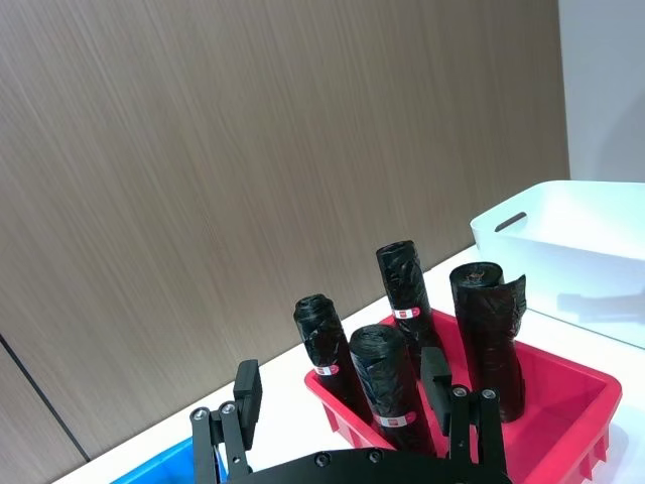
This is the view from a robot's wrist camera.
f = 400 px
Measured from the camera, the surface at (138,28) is 45.3cm away.
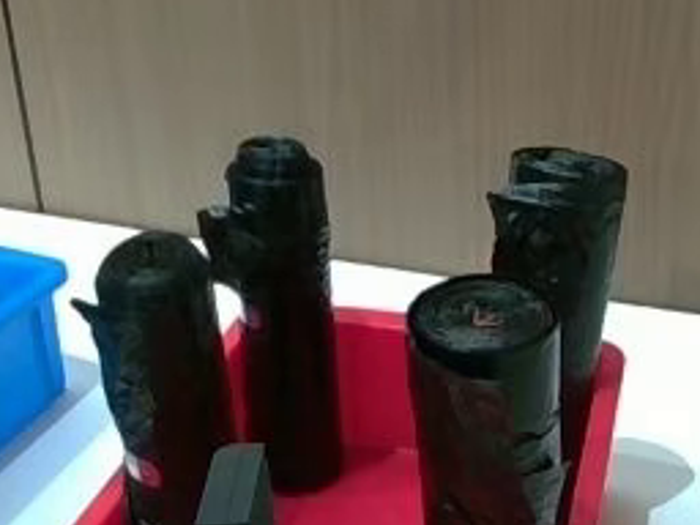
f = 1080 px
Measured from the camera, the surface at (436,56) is 61.7cm away.
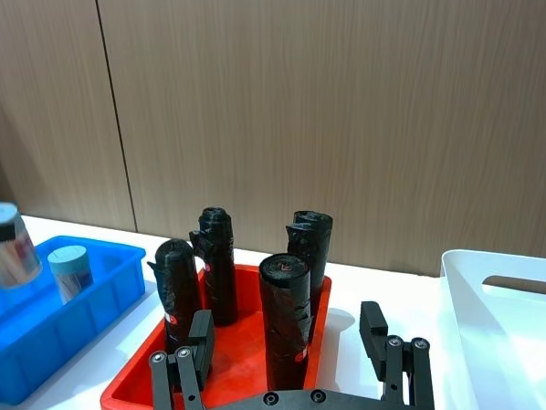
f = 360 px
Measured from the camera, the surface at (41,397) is 39.1cm away.
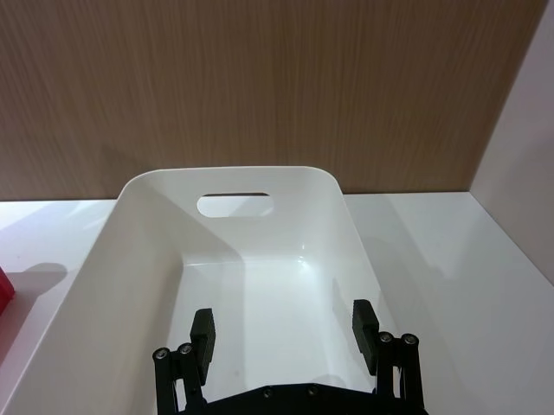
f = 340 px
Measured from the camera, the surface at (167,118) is 42.5cm away.
